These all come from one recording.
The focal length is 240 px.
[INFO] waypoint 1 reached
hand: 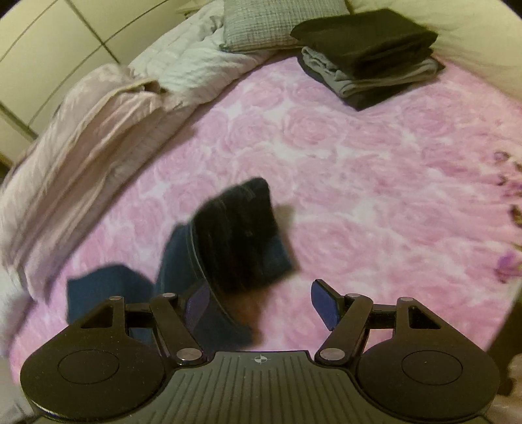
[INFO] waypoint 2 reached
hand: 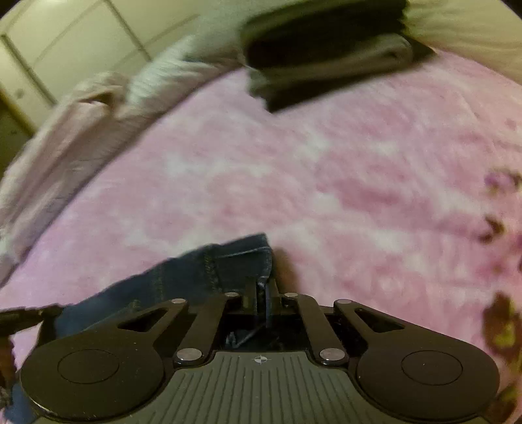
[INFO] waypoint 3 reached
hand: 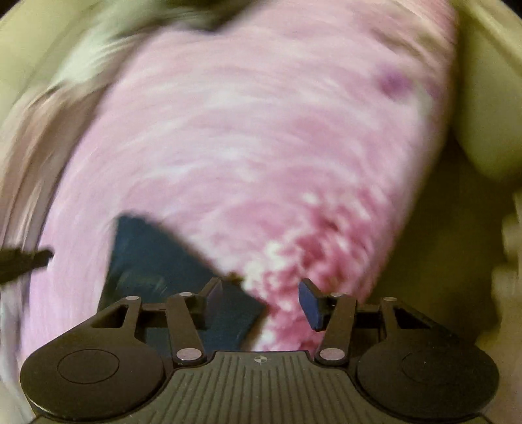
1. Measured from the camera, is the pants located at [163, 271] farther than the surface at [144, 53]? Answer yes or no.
no
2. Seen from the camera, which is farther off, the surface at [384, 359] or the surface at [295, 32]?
surface at [295, 32]
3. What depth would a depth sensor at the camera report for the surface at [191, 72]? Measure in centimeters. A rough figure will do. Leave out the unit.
46
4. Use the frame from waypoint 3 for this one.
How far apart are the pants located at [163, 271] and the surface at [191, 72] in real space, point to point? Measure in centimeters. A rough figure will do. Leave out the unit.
46
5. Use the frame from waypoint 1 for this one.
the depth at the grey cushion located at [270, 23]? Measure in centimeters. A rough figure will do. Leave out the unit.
48
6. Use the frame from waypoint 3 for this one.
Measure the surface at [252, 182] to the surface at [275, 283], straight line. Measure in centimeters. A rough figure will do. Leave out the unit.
14
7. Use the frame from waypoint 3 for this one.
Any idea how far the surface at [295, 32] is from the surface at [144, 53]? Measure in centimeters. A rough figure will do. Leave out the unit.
52
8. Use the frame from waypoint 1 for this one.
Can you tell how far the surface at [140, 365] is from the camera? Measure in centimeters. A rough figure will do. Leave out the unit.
5
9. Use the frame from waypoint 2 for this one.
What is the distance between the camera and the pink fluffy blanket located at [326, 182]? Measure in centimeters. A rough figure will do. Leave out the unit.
22
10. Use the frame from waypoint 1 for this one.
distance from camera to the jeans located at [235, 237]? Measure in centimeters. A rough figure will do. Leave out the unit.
34
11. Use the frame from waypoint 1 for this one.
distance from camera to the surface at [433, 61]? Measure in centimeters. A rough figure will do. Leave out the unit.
38
